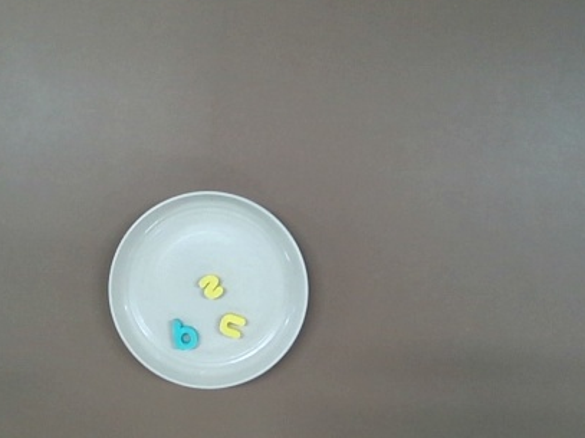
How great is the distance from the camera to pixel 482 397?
1.932ft

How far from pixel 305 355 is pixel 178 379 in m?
0.133

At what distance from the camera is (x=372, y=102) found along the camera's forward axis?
572mm

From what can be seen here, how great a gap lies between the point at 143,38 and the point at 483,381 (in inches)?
19.49

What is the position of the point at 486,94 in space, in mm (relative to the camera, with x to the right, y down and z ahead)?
(191, -123, 580)

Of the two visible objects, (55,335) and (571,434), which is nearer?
(55,335)

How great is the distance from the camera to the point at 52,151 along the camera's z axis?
0.553m

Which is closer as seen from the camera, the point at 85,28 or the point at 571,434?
the point at 85,28

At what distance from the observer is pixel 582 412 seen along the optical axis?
596mm

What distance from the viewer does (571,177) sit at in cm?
58.8

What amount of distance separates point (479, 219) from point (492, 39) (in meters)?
0.177

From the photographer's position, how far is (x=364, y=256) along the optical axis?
22.69 inches

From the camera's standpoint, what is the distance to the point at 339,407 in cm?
58.0

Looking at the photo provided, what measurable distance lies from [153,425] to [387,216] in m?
0.330

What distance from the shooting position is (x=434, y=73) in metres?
0.576

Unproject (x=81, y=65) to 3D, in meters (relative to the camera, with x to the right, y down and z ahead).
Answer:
(-0.213, -0.155, 0.552)

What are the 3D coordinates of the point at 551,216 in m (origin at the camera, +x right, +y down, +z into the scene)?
(0.260, -0.002, 0.588)

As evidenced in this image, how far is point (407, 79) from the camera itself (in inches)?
22.59

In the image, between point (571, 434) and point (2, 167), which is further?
point (571, 434)

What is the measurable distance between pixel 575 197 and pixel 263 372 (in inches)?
14.19

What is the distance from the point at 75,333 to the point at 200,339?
133 mm
